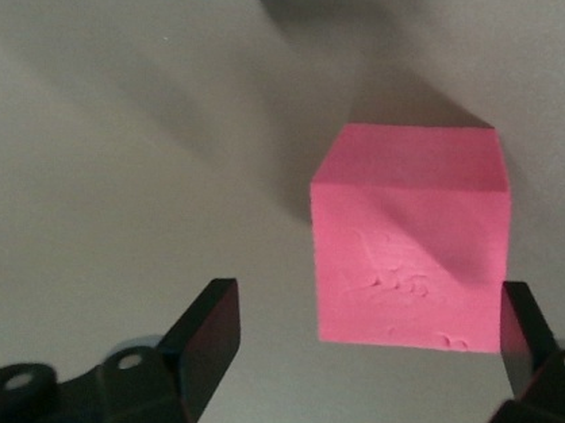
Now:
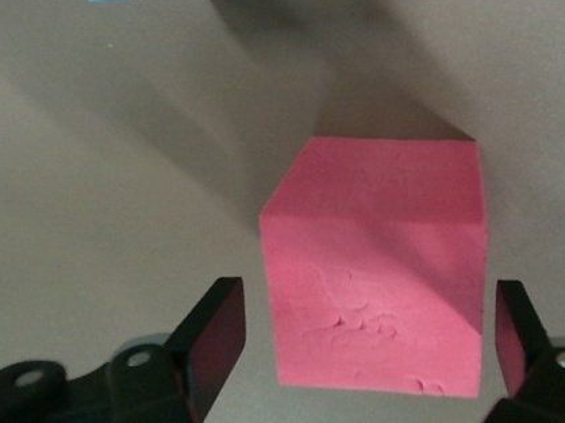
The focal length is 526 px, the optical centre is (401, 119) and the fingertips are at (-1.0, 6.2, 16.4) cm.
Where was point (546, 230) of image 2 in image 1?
[558, 211]
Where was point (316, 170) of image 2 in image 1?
[355, 150]
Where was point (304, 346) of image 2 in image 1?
[344, 304]
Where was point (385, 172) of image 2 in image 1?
[417, 152]
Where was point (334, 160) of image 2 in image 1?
[369, 142]
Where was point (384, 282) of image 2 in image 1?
[418, 245]
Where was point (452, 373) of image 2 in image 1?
[476, 330]
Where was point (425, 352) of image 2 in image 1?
[452, 310]
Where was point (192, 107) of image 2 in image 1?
[237, 96]
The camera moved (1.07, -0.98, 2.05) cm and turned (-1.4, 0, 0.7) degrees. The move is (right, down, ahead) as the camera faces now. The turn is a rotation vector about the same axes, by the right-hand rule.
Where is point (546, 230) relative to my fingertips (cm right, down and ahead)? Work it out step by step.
Same point in image 1: (558, 211)
Lens distortion: small
Without the rotation = (558, 211) rotated by (1.4, 0, -0.7) degrees = (558, 196)
Parallax in y = 196 - 230 = -34 px
Pixels from centre = 196 - 119 = 77 px
Depth = (focal length * move down - pixels from centre * move ahead) / parallax = (526 * (-0.98) - 77 * 2.05) / (-34) = (-515.48 - 157.85) / (-34) = -673.33 / (-34) = 19.8 cm
Right of the camera = (x - centre x) * depth / focal length = (546 - 401) * 19.8 / 526 = 5.5 cm
Down from the camera = (y - centre y) * depth / focal length = (230 - 119) * 19.8 / 526 = 4.2 cm
Offset = (right, down, depth) - fingertips = (5.5, 4.2, 19.8) - (-1.0, 6.2, 16.4) = (6.5, -2.0, 3.4) cm
Is that point where the fingertips would close? no
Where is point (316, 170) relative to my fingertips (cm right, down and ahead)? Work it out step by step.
Same point in image 1: (355, 150)
Lens distortion: small
Without the rotation = (355, 150) rotated by (1.4, 0, -0.7) degrees = (355, 138)
Parallax in x = 355 - 316 = 39 px
Pixels from centre = 355 - 401 = -46 px
Depth = (focal length * move right - pixels from centre * move ahead) / parallax = (526 * 1.07 - (-46) * 2.05) / 39 = (562.82 - (-94.3)) / 39 = 657.12 / 39 = 16.8 cm
Right of the camera = (x - centre x) * depth / focal length = (316 - 401) * 16.8 / 526 = -2.7 cm
Down from the camera = (y - centre y) * depth / focal length = (170 - 119) * 16.8 / 526 = 1.6 cm
Offset = (right, down, depth) - fingertips = (-2.7, 1.6, 16.8) - (-1.0, 6.2, 16.4) = (-1.7, -4.6, 0.4) cm
Is that point where the fingertips would close? no
